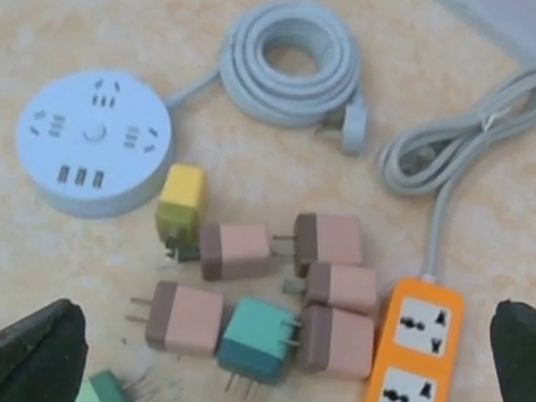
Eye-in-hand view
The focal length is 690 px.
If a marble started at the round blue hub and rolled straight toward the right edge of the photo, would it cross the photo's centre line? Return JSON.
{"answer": "yes"}
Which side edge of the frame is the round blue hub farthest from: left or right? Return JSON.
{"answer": "right"}
